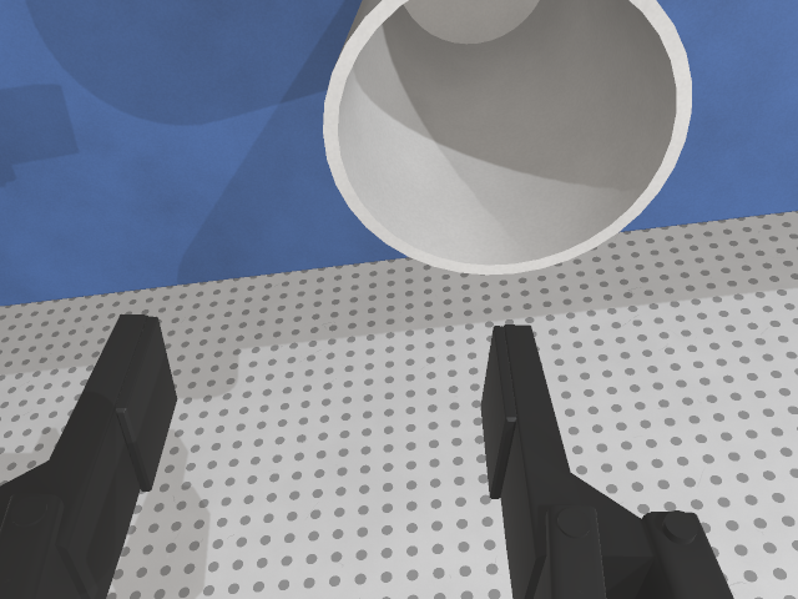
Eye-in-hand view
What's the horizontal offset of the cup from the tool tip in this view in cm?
4.3 cm to the right

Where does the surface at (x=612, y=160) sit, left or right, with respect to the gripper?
right

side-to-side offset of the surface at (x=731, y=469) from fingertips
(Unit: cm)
21.5 cm to the right

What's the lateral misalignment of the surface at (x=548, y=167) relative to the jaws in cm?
5.1 cm to the right

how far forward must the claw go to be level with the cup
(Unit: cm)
9.0 cm

